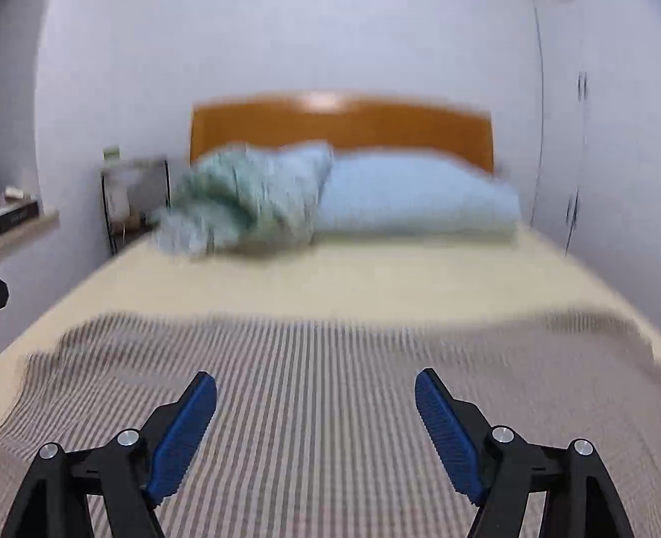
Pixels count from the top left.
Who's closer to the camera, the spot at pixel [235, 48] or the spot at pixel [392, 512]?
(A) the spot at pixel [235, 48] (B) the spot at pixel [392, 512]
B
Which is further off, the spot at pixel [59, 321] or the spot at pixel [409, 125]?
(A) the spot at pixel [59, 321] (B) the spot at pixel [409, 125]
B
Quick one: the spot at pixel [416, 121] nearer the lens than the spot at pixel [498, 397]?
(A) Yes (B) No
B
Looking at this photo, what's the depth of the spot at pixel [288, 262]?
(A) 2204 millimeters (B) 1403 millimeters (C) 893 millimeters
C
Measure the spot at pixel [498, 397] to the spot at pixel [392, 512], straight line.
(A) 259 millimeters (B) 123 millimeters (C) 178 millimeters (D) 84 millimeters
A
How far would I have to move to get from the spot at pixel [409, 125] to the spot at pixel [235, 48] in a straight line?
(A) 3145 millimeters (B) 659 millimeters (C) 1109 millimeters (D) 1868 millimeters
C
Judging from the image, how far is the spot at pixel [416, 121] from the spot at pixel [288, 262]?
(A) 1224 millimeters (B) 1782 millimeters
A
